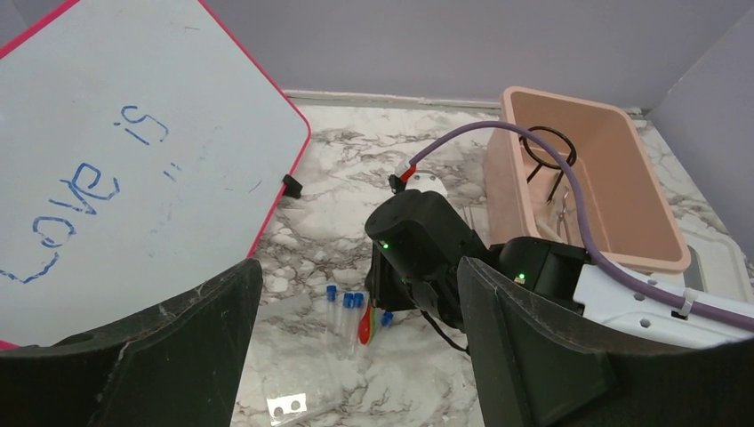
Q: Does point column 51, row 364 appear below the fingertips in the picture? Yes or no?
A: Yes.
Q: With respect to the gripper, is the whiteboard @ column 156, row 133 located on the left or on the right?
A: I'd say left.
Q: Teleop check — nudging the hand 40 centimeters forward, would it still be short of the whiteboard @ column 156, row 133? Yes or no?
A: no
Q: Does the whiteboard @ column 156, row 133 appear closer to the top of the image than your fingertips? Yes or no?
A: Yes.
